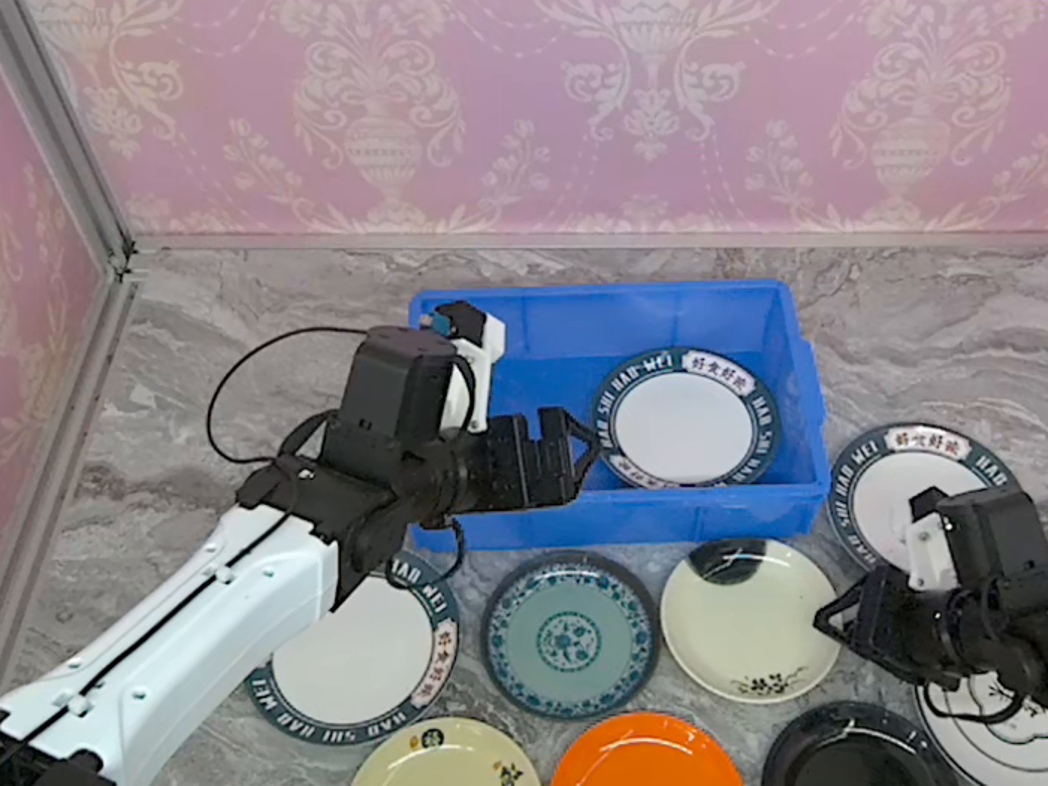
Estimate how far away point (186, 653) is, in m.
0.504
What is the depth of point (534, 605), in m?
0.953
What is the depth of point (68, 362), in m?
1.195
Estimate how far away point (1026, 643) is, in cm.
69.8
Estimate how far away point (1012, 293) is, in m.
1.194
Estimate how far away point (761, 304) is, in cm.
107.9
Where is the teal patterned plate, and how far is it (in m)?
(562, 637), 0.940 m
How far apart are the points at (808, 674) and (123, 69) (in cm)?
86.3
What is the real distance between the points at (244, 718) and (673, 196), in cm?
68.4
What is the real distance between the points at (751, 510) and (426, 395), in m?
0.434
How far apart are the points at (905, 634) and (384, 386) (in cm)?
43.9
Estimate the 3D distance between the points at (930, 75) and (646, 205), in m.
0.327
